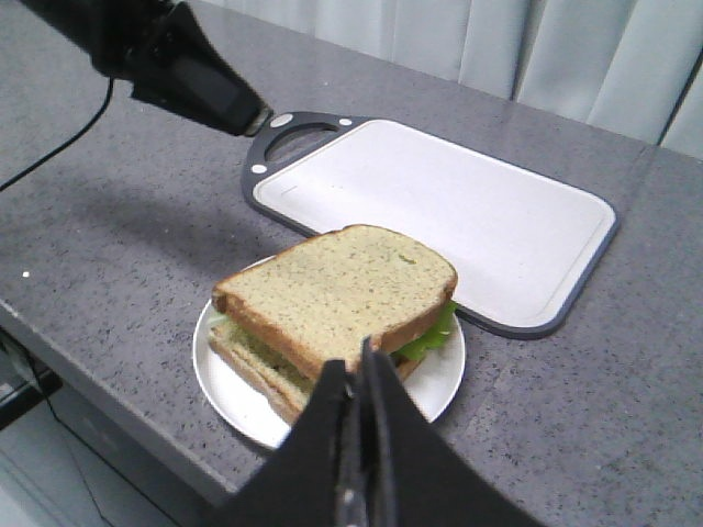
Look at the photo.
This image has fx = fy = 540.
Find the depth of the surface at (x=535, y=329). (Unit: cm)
approx. 40.4 centimetres

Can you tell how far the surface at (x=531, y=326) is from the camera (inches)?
approx. 16.0 inches

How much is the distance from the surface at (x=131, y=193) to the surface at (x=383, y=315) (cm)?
approx. 31.9 centimetres

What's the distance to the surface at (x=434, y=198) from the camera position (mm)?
approx. 539 millimetres

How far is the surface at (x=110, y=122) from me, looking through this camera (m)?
approx. 0.628 metres

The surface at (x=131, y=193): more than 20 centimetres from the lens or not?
yes

